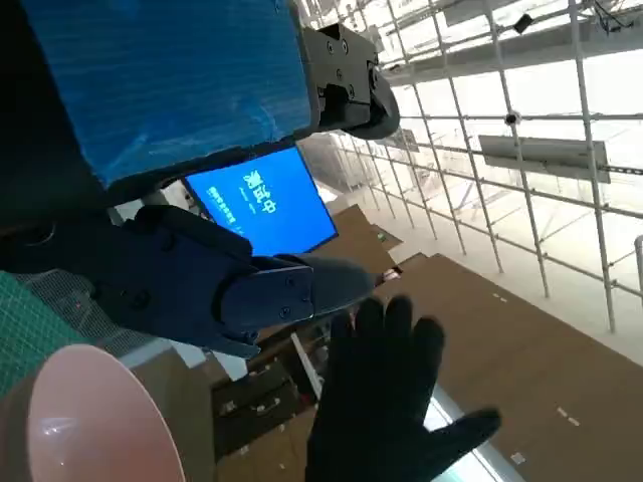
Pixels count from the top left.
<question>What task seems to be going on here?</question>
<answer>A dark-gloved hand is reaching toward the robot gripper's fingers, perhaps to pass or take a small item.</answer>
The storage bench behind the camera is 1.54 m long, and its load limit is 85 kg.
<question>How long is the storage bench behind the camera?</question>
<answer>The storage bench is 1.54 m long.</answer>
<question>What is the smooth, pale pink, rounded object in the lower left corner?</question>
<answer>Possibly a bowl or cup</answer>
<question>Estimate how far from the lens the bright blue rectangular screen at (x=263, y=203) is.</question>
<answer>1.28 m</answer>
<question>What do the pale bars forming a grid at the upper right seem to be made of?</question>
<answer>Metal</answer>
<question>How far apart, point to point, are the surface at (x=472, y=76) and the bright blue rectangular screen at (x=263, y=203)?</question>
<answer>2.75 m</answer>
<question>What's the z-distance of the surface at (x=479, y=318) from the camera?</question>
<answer>3.02 m</answer>
<question>distance from camera to the surface at (x=505, y=271)?</question>
<answer>3.77 m</answer>
